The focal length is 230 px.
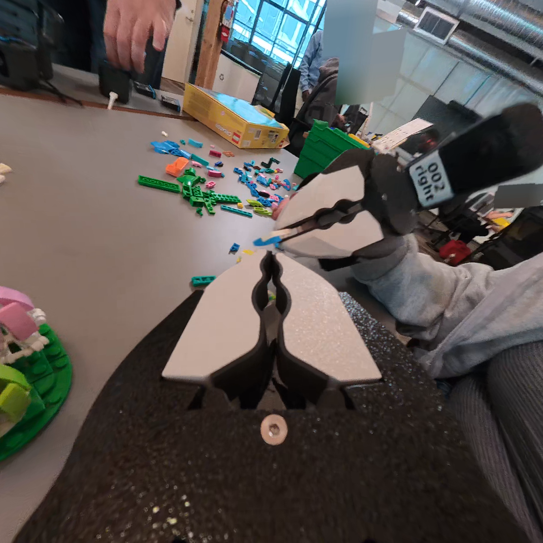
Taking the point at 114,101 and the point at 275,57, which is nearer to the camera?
the point at 114,101

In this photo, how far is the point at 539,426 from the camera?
191mm

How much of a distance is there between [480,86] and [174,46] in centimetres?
586.2

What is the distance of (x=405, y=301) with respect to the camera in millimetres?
319

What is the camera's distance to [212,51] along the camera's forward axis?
9.378 ft

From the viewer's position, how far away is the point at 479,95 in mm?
4647

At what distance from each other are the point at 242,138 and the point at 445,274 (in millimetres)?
504

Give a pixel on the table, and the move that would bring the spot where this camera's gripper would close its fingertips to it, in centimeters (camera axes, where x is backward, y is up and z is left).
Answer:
(88, 235), offset (-5.3, 2.2, 15.8)

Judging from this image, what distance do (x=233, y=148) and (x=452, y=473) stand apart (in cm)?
61.8

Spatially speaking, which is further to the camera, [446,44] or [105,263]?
[446,44]

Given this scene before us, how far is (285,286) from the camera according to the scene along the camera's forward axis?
98 millimetres

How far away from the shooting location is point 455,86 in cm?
472.8

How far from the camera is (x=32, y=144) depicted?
24.5cm

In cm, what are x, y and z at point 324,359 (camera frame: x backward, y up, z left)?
(-6.9, -2.6, -1.6)

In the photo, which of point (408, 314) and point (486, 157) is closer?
point (486, 157)

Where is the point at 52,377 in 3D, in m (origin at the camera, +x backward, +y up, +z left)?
(-0.118, -0.055, 0.113)

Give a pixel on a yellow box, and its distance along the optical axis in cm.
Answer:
(235,120), 53.6 cm

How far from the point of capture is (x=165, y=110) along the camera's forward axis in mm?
528

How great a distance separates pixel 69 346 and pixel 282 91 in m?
2.261
